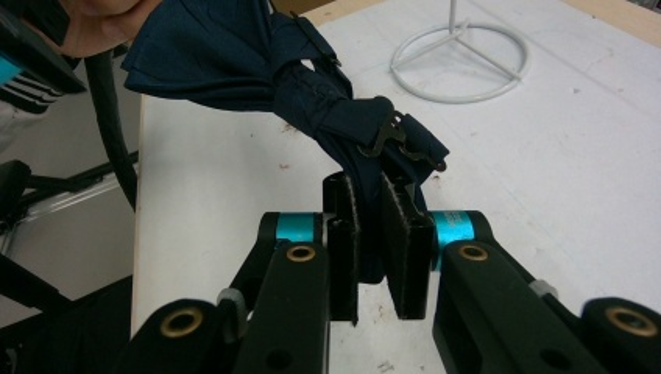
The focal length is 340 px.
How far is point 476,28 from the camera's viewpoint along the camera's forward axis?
38.5 cm

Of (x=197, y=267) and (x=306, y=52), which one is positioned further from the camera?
(x=197, y=267)

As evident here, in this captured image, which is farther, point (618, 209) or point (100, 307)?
point (100, 307)

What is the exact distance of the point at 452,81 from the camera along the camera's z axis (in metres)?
0.340

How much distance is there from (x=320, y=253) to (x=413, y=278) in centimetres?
2.5

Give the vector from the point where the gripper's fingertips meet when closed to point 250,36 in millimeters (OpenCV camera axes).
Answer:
(-37, -59, 7)

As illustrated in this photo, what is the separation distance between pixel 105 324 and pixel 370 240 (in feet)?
1.466

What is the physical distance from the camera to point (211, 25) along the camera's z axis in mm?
114

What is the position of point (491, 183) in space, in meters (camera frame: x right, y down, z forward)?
(0.125, -0.002, 0.262)

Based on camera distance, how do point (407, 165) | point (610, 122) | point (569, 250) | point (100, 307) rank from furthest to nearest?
point (100, 307), point (610, 122), point (569, 250), point (407, 165)

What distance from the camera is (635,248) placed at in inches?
8.33

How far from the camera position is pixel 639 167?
0.243 metres

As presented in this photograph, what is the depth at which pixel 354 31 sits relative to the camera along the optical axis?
438 mm

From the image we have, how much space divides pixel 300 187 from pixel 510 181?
17.0 centimetres

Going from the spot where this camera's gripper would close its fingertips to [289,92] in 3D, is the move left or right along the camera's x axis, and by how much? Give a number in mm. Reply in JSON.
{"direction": "left", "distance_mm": 23}

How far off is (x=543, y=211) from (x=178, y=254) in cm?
28.6

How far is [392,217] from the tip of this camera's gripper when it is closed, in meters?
0.024

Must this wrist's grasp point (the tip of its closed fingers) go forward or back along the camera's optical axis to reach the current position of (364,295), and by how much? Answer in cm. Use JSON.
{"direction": "forward", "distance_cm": 11.9}

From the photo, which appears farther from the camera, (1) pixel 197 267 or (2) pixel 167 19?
(1) pixel 197 267

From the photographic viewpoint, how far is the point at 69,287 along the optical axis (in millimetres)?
1051

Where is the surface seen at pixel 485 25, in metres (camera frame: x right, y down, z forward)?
(0.175, -0.181, 0.380)

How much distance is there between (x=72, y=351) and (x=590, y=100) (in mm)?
602

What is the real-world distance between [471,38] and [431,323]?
1.038ft

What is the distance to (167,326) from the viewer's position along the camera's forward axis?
0.051 m

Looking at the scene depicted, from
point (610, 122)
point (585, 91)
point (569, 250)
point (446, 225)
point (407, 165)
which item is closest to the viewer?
point (446, 225)

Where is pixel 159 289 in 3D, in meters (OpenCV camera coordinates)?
(-0.137, 0.083, 0.270)

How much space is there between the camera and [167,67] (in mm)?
121
